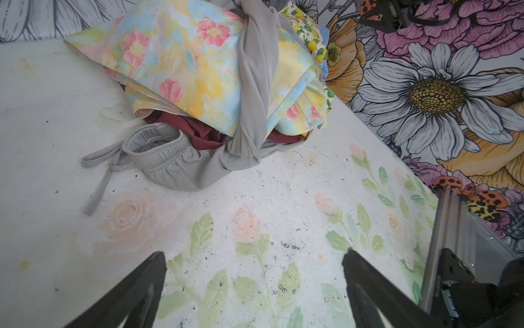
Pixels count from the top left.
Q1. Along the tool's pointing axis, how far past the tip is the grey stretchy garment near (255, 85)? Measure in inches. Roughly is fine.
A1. 7 inches.

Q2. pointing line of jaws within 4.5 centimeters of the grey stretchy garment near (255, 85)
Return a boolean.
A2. False

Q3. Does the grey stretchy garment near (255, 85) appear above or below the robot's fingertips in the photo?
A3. Above.

